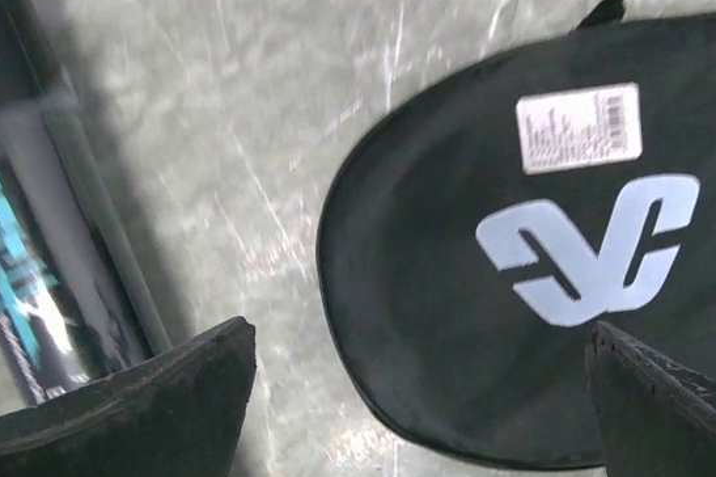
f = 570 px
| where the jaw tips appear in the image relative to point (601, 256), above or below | Below |
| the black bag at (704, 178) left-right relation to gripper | Right |
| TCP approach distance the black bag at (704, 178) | 13.5 cm |
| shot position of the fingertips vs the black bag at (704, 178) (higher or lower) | Lower |
